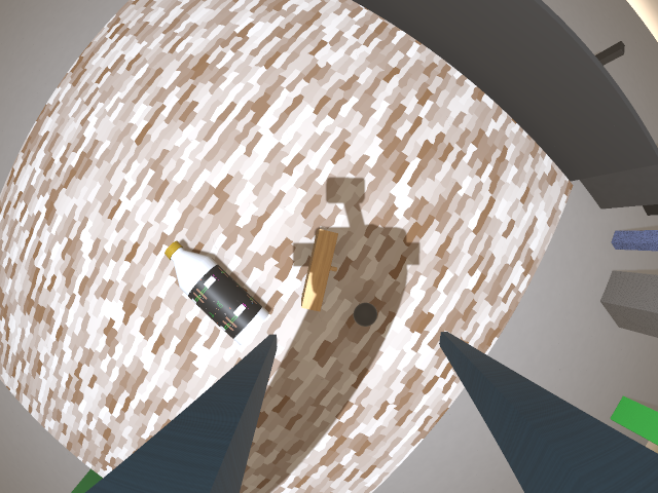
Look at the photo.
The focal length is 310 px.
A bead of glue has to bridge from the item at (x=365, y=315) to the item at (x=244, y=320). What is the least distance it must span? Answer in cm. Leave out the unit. 13.5
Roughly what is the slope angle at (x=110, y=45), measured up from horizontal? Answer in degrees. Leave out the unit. 0
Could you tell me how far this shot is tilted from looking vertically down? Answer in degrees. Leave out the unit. 6
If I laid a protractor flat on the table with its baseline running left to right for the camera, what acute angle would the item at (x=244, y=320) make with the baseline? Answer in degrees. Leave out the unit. 44
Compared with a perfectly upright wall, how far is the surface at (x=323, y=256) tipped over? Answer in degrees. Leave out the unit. 90
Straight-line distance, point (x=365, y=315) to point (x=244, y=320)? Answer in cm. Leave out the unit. 18.7
